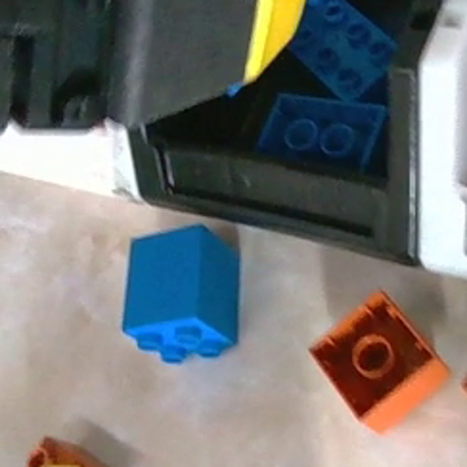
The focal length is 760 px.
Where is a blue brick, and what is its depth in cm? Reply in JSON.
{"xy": [180, 299], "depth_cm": 26.8}
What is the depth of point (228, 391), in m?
0.281
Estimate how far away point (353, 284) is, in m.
0.280
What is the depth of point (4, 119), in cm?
16.0
